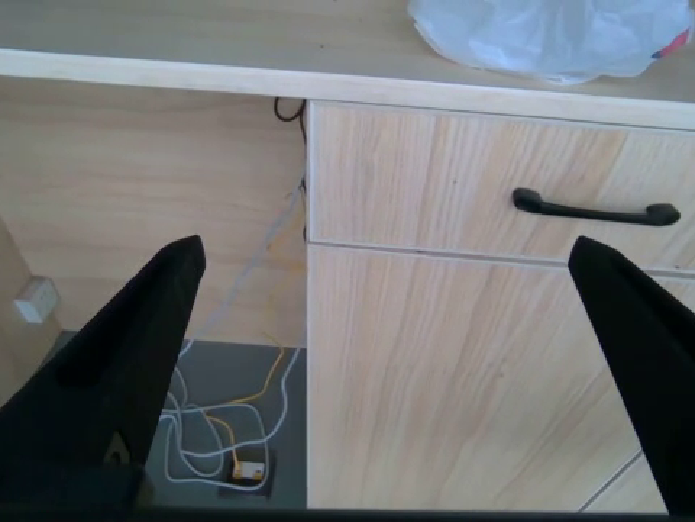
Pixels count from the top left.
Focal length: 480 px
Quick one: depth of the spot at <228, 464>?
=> 106.1 cm.
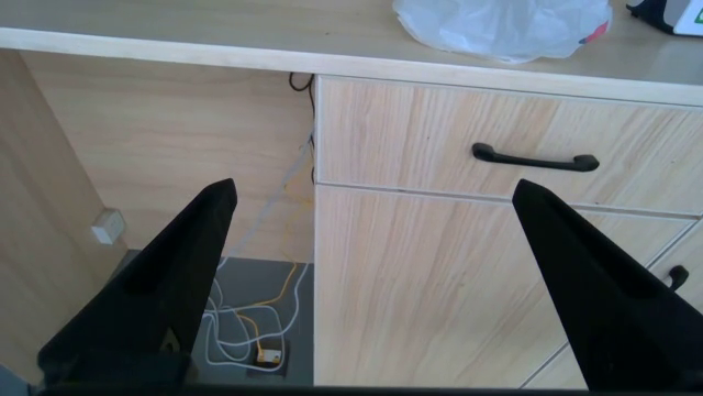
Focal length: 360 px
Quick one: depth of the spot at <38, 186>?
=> 89.4 cm.
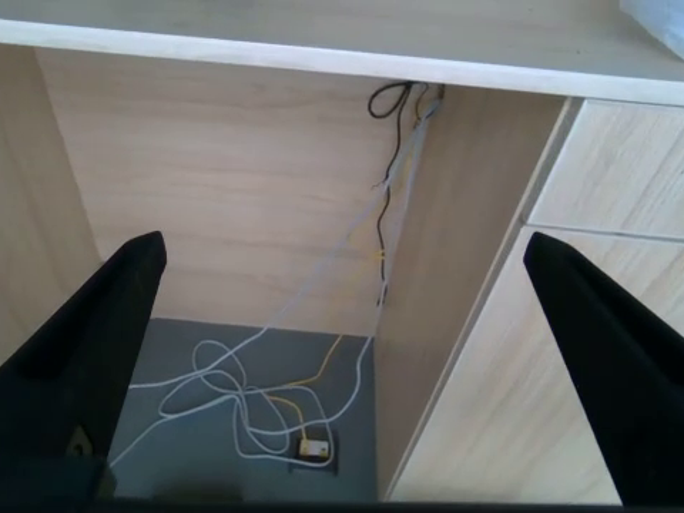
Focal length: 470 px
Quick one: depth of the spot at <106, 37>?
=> 35.8 cm.
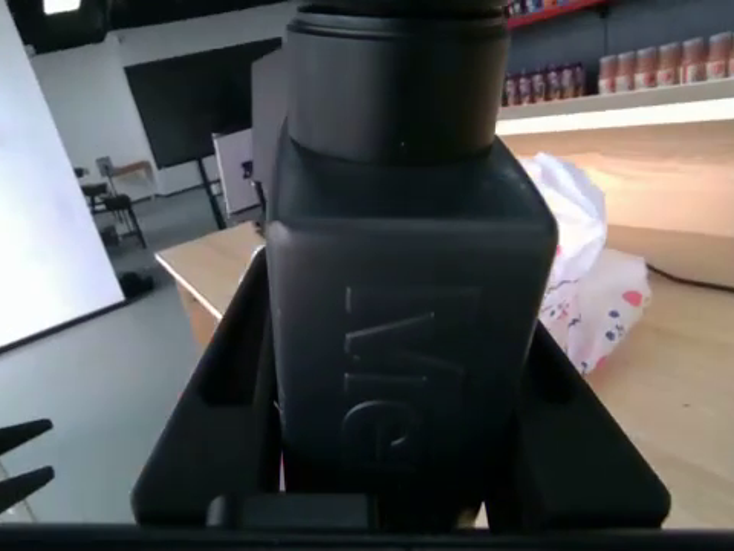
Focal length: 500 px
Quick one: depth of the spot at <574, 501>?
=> 6.7 cm.
